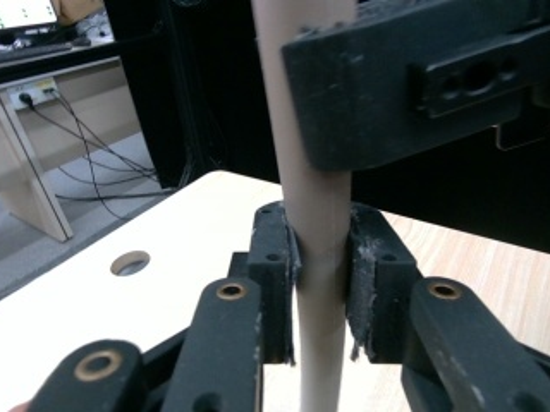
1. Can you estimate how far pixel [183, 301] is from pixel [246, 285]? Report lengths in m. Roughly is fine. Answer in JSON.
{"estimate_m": 0.36}
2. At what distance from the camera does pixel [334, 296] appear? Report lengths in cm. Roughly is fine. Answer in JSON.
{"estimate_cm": 10}
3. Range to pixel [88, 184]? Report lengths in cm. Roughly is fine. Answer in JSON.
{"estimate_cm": 191}
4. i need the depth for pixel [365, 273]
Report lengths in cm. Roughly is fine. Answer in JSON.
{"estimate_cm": 8}
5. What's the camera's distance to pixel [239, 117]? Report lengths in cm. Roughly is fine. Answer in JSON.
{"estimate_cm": 134}
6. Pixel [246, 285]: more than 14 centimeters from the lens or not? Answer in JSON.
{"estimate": false}
